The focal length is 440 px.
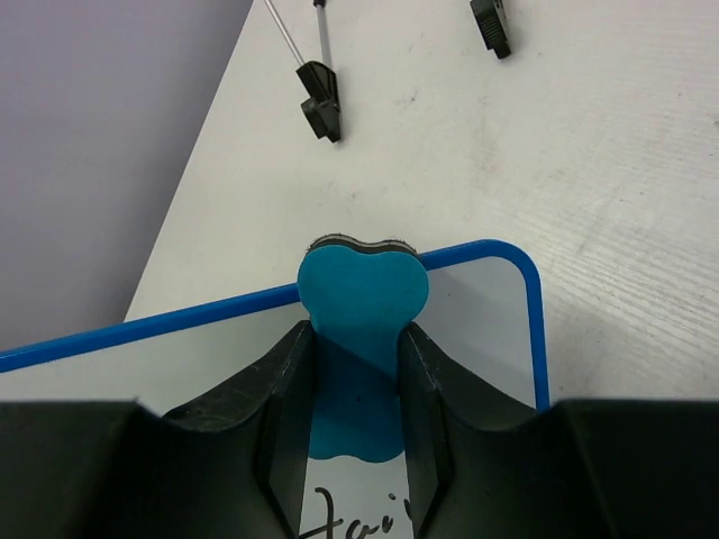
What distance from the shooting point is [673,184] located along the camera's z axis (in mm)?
214

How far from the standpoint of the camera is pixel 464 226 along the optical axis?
283 millimetres

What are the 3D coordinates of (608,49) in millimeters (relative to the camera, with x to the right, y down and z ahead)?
(141, -122, 245)

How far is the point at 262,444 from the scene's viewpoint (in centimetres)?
7.9

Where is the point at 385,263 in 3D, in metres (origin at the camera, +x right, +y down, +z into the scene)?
(0.008, -0.001, 0.126)

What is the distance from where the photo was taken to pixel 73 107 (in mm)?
482

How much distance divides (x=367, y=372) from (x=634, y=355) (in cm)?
15.2

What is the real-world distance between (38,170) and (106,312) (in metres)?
0.208

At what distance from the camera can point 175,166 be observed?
581 mm

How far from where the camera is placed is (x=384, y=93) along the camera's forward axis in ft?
1.143

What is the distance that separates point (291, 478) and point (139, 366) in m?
0.075

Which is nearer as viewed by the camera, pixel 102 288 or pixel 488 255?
pixel 488 255

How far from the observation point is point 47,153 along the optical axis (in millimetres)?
485

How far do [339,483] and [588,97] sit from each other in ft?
0.790

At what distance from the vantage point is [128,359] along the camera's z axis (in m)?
0.148

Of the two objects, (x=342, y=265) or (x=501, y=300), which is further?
(x=501, y=300)

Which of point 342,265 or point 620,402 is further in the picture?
point 342,265

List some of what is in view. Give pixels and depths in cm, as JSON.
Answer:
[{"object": "eraser", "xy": [362, 294], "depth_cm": 12.8}]
